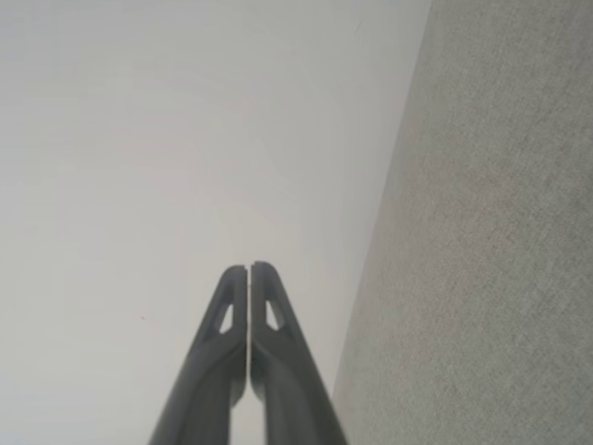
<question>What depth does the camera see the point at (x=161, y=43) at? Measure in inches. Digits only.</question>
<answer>17.7</answer>
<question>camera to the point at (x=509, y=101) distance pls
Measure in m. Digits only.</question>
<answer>0.233</answer>
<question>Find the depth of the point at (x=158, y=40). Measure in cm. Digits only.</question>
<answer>44.8</answer>
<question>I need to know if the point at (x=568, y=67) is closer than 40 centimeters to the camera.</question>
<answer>Yes.</answer>
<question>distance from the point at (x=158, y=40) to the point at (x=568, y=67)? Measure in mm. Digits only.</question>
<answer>398</answer>
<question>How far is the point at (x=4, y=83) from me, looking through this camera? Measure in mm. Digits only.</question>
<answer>438</answer>
